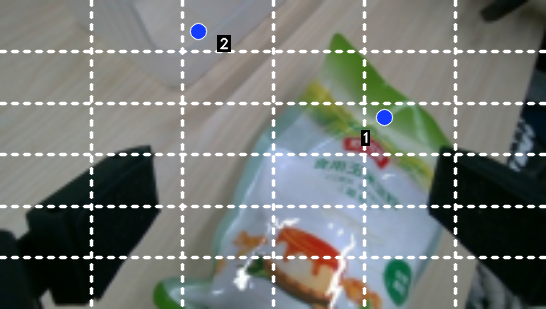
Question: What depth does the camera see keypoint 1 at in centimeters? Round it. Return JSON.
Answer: {"result_cm": 23}

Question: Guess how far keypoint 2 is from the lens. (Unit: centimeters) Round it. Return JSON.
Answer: {"result_cm": 26}

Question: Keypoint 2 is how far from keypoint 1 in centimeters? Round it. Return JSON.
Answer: {"result_cm": 18}

